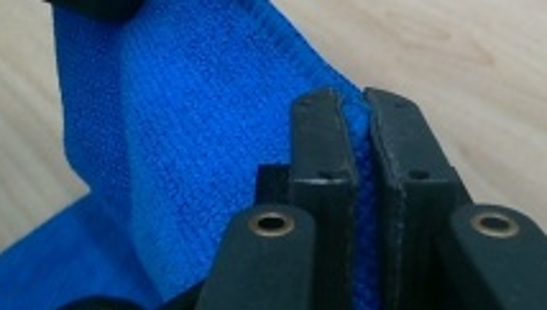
**depth from camera for the surface at (x=256, y=244)
Roughly is fine.**
7 centimetres

**I'm wondering how far the surface at (x=256, y=244) is from the surface at (x=456, y=306). Roughly is fine.**
3 centimetres

**I need to know which of the surface at (x=47, y=121) and the surface at (x=238, y=244) is farther from the camera.**
the surface at (x=47, y=121)

**Which lies at a shorter distance from the camera: the surface at (x=310, y=101) or the surface at (x=456, y=306)?**
the surface at (x=456, y=306)

**What's the range from the camera to the surface at (x=60, y=216)? Roughly is fine.**
22 centimetres

